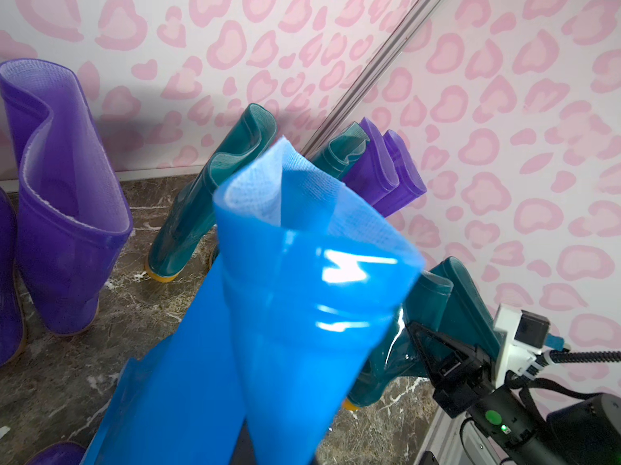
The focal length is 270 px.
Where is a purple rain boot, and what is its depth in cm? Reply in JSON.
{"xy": [80, 251], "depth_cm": 18.5}
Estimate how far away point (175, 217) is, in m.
0.344
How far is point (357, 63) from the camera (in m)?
0.647
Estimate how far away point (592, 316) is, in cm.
52.7
